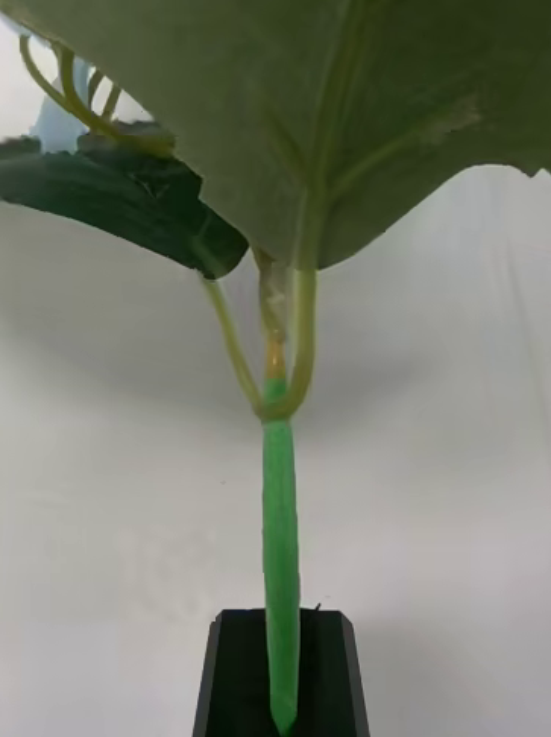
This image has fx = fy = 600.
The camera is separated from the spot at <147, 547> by 15.0 cm.
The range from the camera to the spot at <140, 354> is 15.5 cm.
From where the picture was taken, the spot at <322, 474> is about 15.5 cm away.
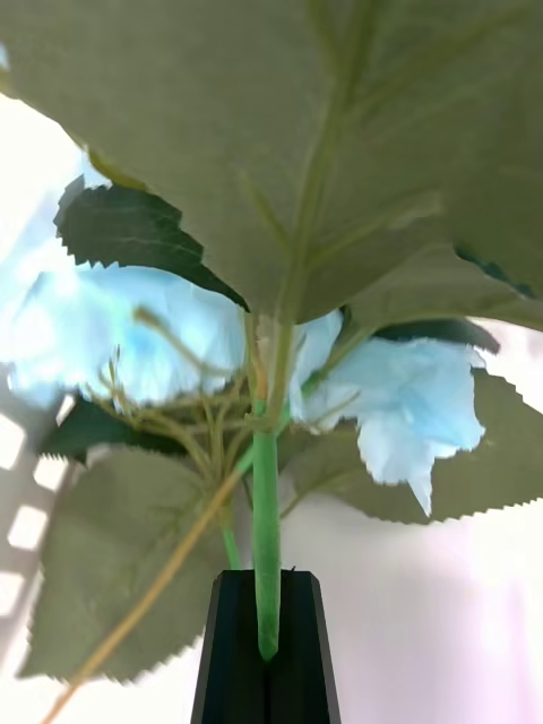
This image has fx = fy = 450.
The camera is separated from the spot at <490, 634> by 19.5 cm.
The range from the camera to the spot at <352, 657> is 18.8 cm.
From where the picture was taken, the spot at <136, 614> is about 16.7 cm away.
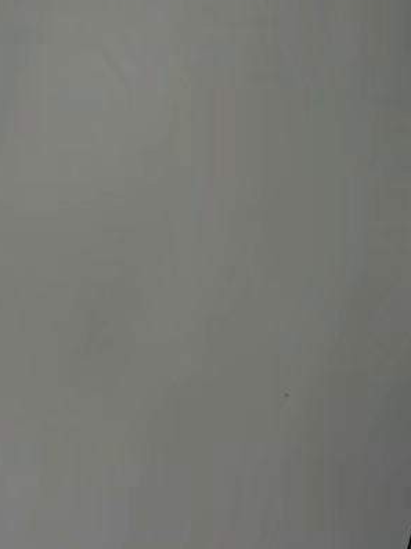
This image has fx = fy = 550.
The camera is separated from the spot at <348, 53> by 31.6 cm.
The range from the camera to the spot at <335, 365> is 28.3 cm.
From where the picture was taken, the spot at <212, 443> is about 28.0 cm away.
